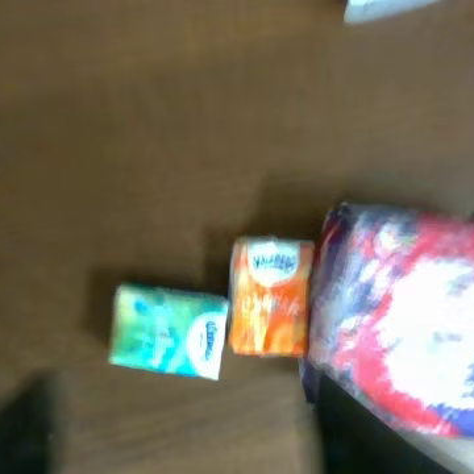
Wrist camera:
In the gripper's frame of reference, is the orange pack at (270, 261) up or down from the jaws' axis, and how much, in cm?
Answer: Down 6.6 cm.
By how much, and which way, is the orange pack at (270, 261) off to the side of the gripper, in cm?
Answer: Right 5.6 cm.
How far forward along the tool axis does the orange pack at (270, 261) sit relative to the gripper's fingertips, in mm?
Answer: 176 mm.
